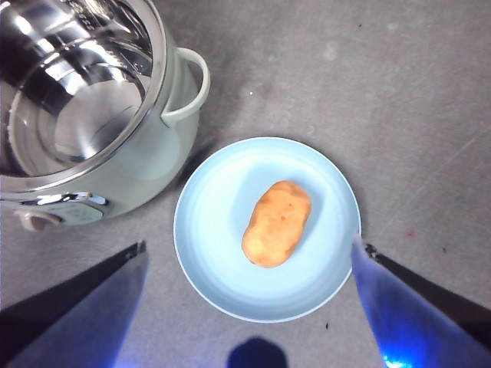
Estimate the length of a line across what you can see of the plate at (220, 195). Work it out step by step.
Actual size ≈ 19.9 cm
Endpoints: (244, 319), (287, 140)
Size in the image = √((287 − 244)² + (319 − 140)²) = 184 px
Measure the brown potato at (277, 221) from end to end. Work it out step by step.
Actual size ≈ 9.0 cm
Endpoints: (260, 265), (293, 183)
Size in the image = √((293 − 260)² + (265 − 183)²) = 88 px
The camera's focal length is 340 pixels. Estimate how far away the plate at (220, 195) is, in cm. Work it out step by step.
Distance = focal length × actual size ÷ size in the image = 340 × 19.9 ÷ 184 = 36.8 cm
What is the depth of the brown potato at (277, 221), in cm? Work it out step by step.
Distance = focal length × actual size ÷ size in the image = 340 × 9.0 ÷ 88 = 34.8 cm
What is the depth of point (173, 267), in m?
0.391
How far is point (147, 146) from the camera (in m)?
0.316
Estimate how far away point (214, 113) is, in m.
0.441
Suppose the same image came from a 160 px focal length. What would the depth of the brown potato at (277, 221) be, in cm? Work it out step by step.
Distance = focal length × actual size ÷ size in the image = 160 × 9.0 ÷ 88 = 16.4 cm
